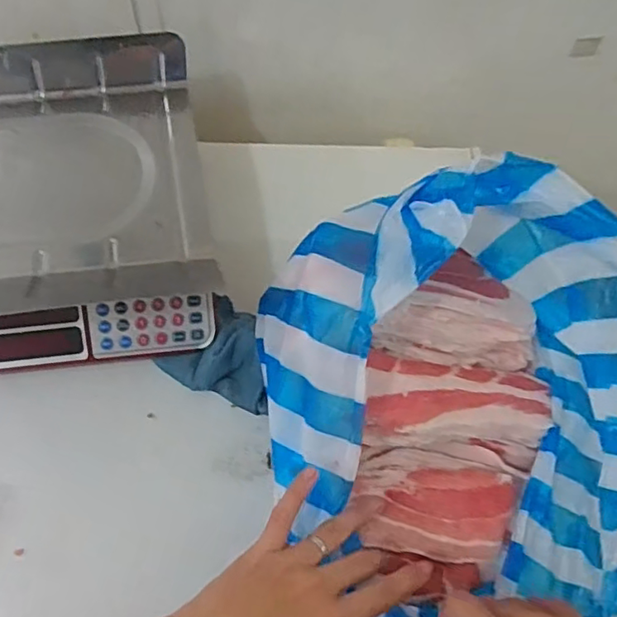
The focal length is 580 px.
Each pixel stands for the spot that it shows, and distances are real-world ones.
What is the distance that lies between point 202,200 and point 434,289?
0.270m

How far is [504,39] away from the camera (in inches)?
31.87

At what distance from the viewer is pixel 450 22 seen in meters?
0.799

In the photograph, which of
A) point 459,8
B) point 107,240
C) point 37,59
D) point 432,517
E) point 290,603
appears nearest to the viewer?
point 290,603

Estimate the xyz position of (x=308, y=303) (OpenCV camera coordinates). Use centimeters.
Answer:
(-0.5, -0.2, 50.2)

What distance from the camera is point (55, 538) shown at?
1.702ft

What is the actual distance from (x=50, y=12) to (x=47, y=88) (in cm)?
11.4

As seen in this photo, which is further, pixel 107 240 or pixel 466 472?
pixel 107 240

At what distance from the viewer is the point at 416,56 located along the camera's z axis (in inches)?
32.37

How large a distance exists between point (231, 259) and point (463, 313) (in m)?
0.321

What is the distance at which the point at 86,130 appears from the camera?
2.120ft

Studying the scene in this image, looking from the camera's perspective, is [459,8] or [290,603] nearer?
[290,603]

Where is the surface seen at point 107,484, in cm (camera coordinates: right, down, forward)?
(-20.7, 18.1, 55.4)

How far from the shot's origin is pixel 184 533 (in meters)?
0.555

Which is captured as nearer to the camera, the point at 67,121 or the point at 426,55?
the point at 67,121

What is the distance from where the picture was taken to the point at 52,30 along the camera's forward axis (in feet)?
2.298

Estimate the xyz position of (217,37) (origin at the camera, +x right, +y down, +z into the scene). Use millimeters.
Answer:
(-124, -342, 762)

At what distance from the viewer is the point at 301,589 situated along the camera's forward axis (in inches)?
14.56

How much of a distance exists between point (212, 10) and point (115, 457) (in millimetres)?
553

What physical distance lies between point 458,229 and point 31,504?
457mm

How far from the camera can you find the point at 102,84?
2.168ft

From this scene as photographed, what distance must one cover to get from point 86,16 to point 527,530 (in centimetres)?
68.8

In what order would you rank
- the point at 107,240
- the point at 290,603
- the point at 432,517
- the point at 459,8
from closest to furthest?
the point at 290,603 < the point at 432,517 < the point at 107,240 < the point at 459,8
